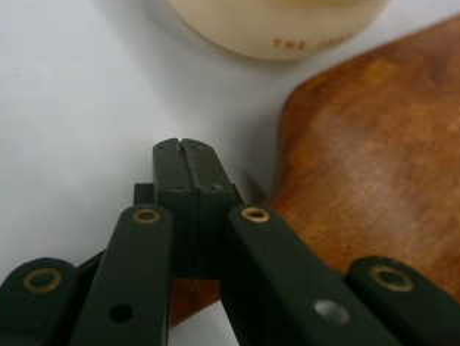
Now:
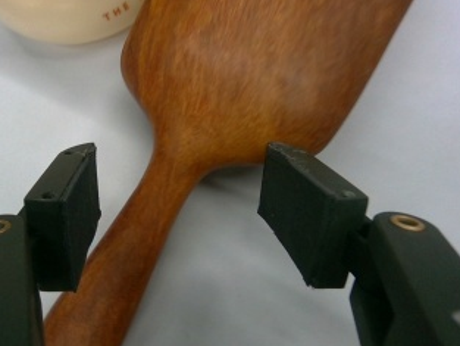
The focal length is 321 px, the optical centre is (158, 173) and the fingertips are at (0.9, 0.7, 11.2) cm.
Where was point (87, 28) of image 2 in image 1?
[248, 41]
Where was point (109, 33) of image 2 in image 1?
[260, 56]
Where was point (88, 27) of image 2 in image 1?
[251, 41]
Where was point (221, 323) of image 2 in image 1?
out of view
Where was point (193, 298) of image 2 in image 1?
out of view
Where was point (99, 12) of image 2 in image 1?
[273, 35]
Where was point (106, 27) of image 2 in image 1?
[266, 50]
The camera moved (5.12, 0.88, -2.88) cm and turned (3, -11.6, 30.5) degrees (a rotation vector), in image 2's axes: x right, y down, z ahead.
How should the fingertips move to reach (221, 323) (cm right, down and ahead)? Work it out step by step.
Match in image 1: out of view, so can't triangulate
Depth by eye: about 12.0 cm
Right of the camera = (x - centre x) * depth / focal length = (221 - 158) * 12.0 / 321 = 2.4 cm
Down from the camera = (y - centre y) * depth / focal length = (323 - 173) * 12.0 / 321 = 5.6 cm
Offset = (right, down, depth) - fingertips = (2.4, 5.6, 12.0) - (0.9, 0.7, 11.2) = (1.5, 4.9, 0.8) cm
Would closing now pinch that exact spot? no
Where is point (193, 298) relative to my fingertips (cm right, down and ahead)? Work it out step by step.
Match in image 1: out of view, so can't triangulate
Depth by eye: about 12.4 cm
Right of the camera = (x - centre x) * depth / focal length = (193 - 158) * 12.4 / 321 = 1.4 cm
Down from the camera = (y - centre y) * depth / focal length = (298 - 173) * 12.4 / 321 = 4.8 cm
Offset = (right, down, depth) - fingertips = (1.4, 4.8, 12.4) - (0.9, 0.7, 11.2) = (0.5, 4.1, 1.2) cm
Would closing now pinch that exact spot? no
